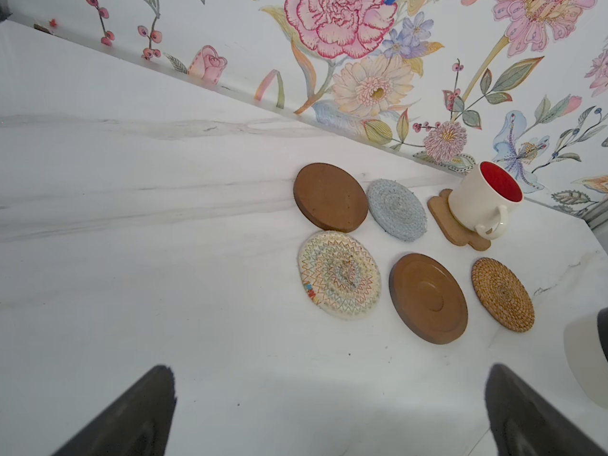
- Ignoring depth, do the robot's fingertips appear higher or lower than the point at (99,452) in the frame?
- Higher
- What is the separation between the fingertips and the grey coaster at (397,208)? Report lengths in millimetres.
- 405 mm
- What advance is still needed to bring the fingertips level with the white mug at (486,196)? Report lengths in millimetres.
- 363 mm
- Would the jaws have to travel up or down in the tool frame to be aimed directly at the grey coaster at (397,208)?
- Down
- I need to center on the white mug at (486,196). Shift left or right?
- Right
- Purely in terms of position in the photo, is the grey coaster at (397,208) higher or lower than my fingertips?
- Higher
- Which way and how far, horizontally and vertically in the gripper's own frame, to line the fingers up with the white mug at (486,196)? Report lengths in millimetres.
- Right: 228 mm, down: 118 mm
